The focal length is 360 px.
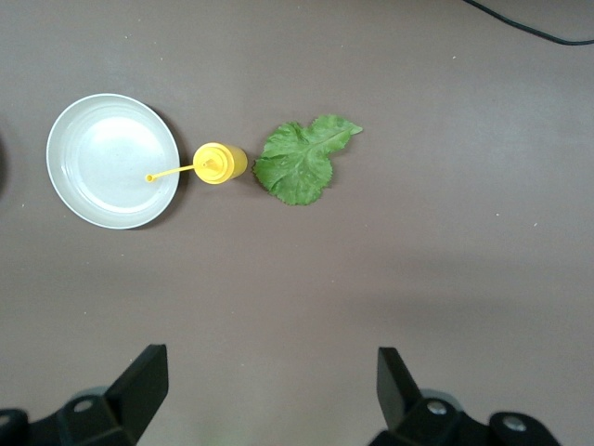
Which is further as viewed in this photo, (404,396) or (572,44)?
(572,44)

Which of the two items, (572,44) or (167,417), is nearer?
(572,44)

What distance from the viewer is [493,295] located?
594 millimetres

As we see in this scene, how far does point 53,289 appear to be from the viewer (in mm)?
593

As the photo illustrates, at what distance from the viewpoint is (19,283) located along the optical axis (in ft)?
1.939

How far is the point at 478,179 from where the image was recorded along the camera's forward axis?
1.835 ft

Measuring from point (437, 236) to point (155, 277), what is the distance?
46.4 centimetres

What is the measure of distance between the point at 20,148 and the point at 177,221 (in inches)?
10.40

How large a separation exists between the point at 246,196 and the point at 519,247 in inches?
17.64

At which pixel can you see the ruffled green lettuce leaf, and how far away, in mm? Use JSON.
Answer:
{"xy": [302, 161], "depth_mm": 538}

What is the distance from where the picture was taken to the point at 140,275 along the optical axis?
1.931 ft

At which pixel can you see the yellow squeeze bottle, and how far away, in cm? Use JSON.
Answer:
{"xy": [217, 163], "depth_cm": 40.7}

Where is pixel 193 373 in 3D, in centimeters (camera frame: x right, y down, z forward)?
(-18.4, 25.9, 62.1)

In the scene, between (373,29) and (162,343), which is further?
(162,343)

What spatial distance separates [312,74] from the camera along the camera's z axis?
20.93 inches

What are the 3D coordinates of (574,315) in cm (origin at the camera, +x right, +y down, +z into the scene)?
(46.5, 15.3, 60.1)

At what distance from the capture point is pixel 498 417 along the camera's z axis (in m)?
0.100

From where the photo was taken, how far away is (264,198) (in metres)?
0.566

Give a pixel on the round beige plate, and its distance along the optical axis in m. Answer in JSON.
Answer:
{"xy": [113, 160], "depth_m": 0.549}

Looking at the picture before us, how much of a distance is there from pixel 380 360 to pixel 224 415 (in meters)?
0.595
